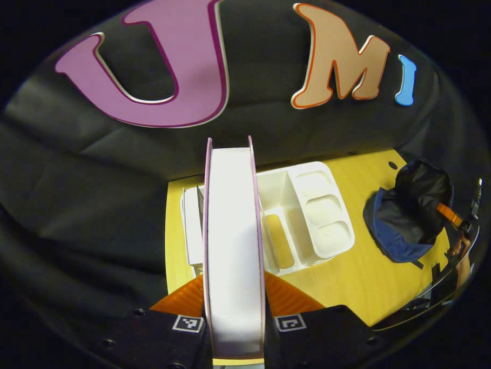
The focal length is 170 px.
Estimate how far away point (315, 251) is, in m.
0.30
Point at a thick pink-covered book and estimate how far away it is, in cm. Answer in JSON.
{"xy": [233, 243], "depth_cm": 10.6}
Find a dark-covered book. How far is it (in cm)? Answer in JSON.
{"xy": [193, 229], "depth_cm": 25.9}
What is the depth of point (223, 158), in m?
0.13
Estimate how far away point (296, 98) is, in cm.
27.4
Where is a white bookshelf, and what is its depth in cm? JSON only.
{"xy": [293, 216], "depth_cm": 40.0}
